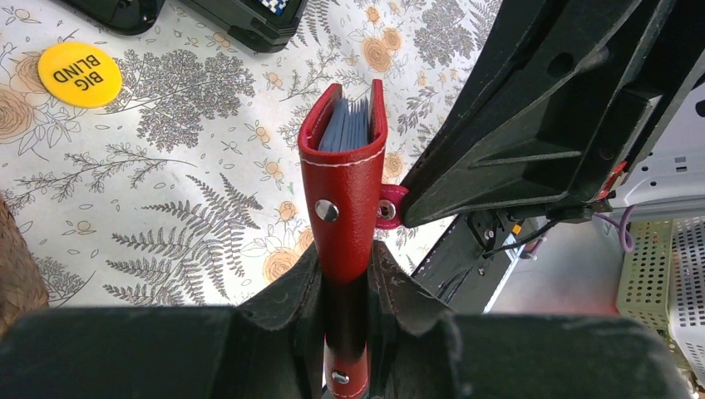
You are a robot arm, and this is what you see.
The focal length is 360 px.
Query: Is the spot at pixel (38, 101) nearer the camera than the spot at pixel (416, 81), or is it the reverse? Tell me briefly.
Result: The spot at pixel (38, 101) sits closer.
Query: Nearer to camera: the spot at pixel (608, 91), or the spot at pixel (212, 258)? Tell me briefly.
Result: The spot at pixel (608, 91), it seems.
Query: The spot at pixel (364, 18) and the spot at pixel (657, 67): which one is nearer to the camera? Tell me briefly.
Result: It looks like the spot at pixel (657, 67) is nearer.
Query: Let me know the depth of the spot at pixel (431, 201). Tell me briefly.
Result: Roughly 0.146 m.
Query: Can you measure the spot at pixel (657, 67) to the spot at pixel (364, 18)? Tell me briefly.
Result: Best guess: 0.378 m.
